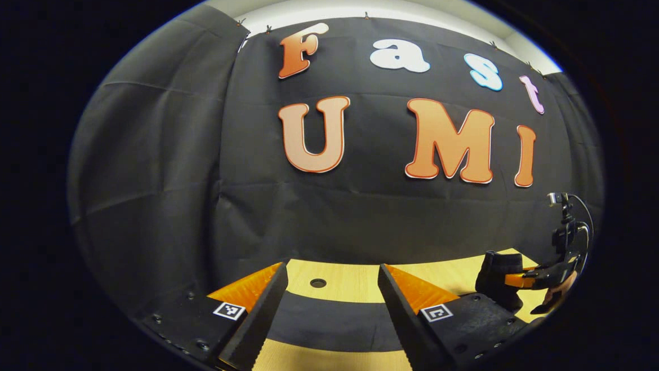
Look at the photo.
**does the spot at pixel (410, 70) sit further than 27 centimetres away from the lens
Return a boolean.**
true

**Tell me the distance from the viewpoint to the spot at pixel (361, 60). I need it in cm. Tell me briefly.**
I'd estimate 48.7 centimetres.

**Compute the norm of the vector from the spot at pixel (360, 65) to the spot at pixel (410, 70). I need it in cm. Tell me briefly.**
17.7 centimetres or so.

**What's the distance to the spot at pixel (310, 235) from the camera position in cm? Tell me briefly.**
About 67.2 centimetres.

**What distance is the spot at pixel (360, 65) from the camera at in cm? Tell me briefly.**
About 49.6 centimetres.

